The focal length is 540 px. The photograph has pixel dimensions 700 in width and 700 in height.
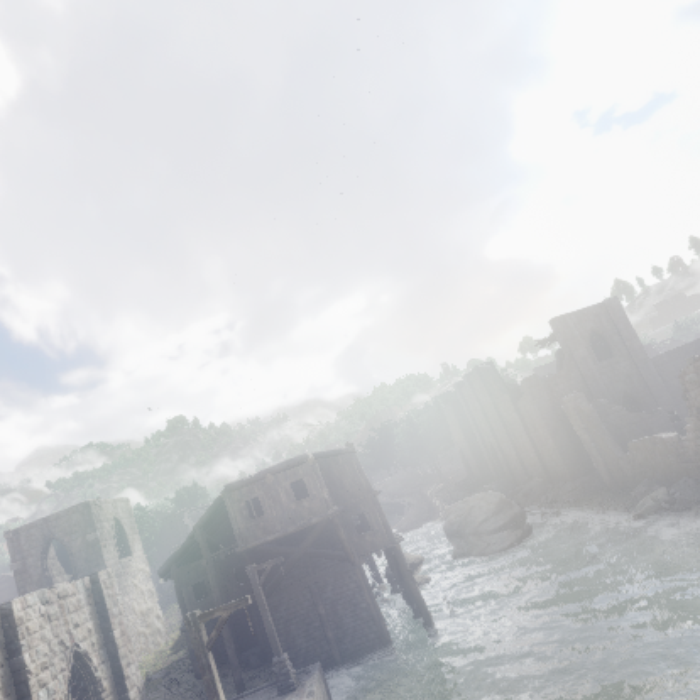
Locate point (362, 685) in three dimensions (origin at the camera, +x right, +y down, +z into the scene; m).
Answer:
(0.50, 14.60, 23.09)

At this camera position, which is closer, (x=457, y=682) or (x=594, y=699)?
(x=594, y=699)

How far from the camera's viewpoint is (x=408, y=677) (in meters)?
22.6

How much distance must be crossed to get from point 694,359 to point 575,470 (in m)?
18.1

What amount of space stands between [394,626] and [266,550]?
10.0 m

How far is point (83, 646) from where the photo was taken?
16.6 meters

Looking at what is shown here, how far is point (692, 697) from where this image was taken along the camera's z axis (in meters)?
14.8

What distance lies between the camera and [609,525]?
1336 inches

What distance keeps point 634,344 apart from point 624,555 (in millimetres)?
23794

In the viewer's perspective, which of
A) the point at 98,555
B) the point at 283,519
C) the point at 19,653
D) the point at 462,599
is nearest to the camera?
the point at 19,653

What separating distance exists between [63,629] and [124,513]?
2461cm

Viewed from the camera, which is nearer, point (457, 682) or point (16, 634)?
point (16, 634)

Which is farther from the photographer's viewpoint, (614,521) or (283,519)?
(614,521)

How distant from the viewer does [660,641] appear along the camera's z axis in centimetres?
1854

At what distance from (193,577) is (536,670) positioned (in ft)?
59.8

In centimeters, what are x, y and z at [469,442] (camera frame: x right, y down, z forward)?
(1507, 1214, 6966)

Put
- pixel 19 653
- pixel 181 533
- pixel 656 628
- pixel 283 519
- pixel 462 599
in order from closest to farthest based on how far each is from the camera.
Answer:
pixel 19 653
pixel 656 628
pixel 283 519
pixel 462 599
pixel 181 533

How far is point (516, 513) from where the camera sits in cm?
4350

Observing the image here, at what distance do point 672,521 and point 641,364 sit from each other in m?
20.2

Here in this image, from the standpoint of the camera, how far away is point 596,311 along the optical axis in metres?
48.1

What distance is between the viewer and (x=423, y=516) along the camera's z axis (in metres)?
69.5

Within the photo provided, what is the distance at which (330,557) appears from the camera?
88.2 ft

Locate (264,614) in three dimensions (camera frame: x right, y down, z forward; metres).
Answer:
(-3.44, 10.63, 21.17)
